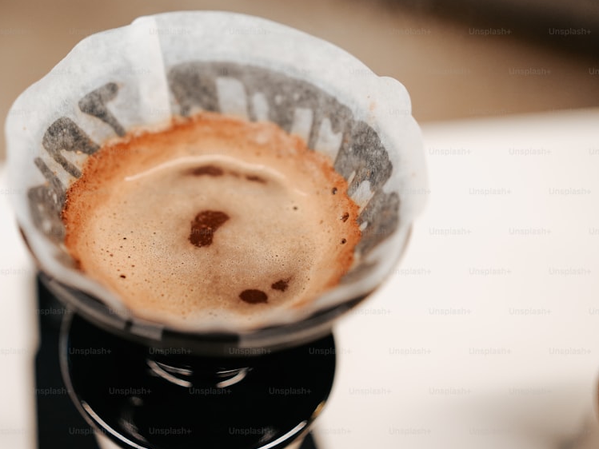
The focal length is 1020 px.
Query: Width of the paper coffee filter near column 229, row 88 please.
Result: 0.120 metres
